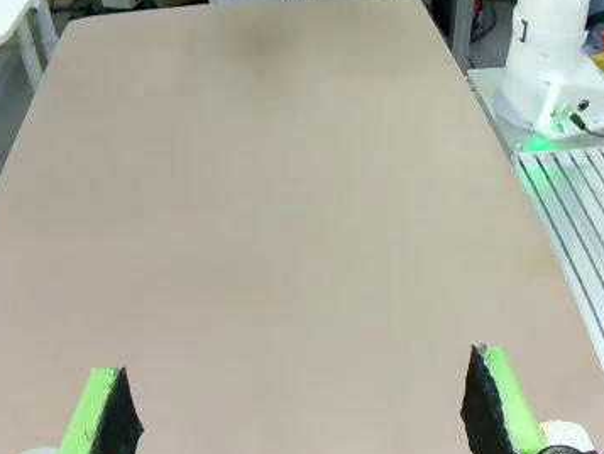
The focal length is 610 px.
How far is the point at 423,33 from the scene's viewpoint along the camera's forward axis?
0.904 meters

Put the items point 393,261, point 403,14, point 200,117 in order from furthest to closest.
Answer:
point 403,14 > point 200,117 > point 393,261

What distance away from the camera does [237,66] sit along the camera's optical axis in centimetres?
84.0

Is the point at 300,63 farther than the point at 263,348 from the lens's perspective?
Yes

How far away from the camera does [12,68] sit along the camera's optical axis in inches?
104.80

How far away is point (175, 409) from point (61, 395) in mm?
101

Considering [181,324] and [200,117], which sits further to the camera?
[200,117]

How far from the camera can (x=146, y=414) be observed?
473 mm

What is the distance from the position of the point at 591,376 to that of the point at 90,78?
0.741 meters

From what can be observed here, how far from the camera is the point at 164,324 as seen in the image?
0.536 metres

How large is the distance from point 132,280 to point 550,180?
62.6 centimetres

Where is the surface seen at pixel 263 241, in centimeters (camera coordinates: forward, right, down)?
(60.7, -3.8, 1.4)

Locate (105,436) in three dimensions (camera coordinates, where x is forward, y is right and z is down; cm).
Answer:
(11.2, -3.8, 4.2)

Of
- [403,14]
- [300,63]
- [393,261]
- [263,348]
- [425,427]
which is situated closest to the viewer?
[425,427]

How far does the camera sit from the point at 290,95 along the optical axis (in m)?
0.784

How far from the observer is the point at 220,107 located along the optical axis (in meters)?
0.770

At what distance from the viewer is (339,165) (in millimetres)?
685

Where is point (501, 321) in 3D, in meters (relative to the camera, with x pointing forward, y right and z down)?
(0.533, 0.181, 0.086)

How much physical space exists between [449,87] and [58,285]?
0.551 meters

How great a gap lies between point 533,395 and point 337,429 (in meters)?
0.167

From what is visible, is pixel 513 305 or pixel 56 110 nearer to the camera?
pixel 513 305

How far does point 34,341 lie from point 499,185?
1.668ft

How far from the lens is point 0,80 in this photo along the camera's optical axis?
2.548 meters
